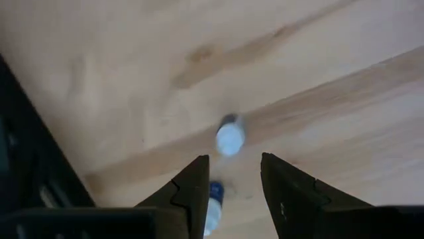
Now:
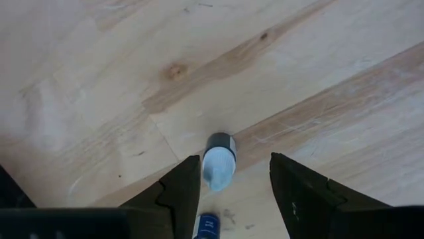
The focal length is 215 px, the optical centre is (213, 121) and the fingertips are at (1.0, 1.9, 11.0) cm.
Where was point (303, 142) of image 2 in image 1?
[303, 126]
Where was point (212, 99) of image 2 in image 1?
[230, 82]
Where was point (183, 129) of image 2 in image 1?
[203, 105]
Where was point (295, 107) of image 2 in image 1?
[300, 96]
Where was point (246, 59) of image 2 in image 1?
[262, 51]
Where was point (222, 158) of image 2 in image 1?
[233, 134]
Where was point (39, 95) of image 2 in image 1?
[83, 66]
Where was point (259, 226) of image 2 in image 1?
[256, 197]
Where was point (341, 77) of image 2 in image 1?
[342, 73]
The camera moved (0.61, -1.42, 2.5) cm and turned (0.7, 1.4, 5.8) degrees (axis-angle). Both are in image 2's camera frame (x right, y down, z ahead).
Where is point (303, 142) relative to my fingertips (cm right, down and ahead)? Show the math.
In image 1: (303, 126)
Lens distortion: small
Without the rotation = (303, 126) rotated by (-0.7, -1.4, -5.8) degrees = (297, 120)
Shift in y = 120 - 142 = -22 px
Pixels from centre = 120 - 121 = -1 px
Depth = (focal length * move down - pixels from centre * move ahead) / shift = (215 * (-1.42) - (-1) * 2.5) / (-22) = (-305.3 - (-2.5)) / (-22) = -302.8 / (-22) = 13.8 cm
Right of the camera = (x - centre x) * depth / focal length = (303 - 213) * 13.8 / 215 = 5.8 cm
Down from the camera = (y - centre y) * depth / focal length = (142 - 121) * 13.8 / 215 = 1.3 cm
Offset = (right, down, depth) - fingertips = (5.8, 1.3, 13.8) - (1.0, 1.9, 11.0) = (4.8, -0.6, 2.8) cm
Would the fingertips close on that exact spot? no
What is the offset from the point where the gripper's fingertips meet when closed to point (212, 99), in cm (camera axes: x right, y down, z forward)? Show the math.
In image 1: (230, 82)
Lens distortion: small
Without the rotation = (230, 82) rotated by (-0.7, -1.4, -5.8) degrees = (221, 84)
Shift in y = 84 - 99 = -15 px
Pixels from centre = 84 - 121 = -37 px
Depth = (focal length * move down - pixels from centre * move ahead) / shift = (215 * (-1.42) - (-37) * 2.5) / (-15) = (-305.3 - (-92.5)) / (-15) = -212.8 / (-15) = 14.2 cm
Right of the camera = (x - centre x) * depth / focal length = (212 - 213) * 14.2 / 215 = -0.1 cm
Down from the camera = (y - centre y) * depth / focal length = (99 - 121) * 14.2 / 215 = -1.5 cm
Offset = (right, down, depth) - fingertips = (-0.1, -1.5, 14.2) - (1.0, 1.9, 11.0) = (-1.1, -3.4, 3.2) cm
Would the fingertips close on that exact spot? no
